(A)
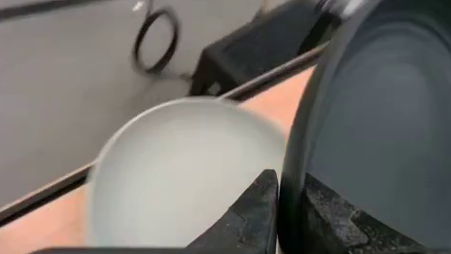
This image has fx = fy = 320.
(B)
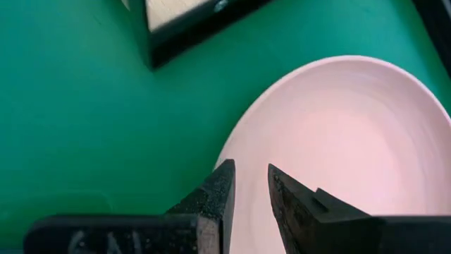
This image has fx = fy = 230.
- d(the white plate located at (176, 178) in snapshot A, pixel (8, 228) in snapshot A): 13 centimetres
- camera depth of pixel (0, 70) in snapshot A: 125 centimetres
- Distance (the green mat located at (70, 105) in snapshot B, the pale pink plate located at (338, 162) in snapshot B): 15 centimetres
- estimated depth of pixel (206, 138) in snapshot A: 32 centimetres
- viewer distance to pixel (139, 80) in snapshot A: 142 centimetres
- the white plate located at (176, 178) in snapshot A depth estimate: 29 centimetres
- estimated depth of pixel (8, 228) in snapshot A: 25 centimetres
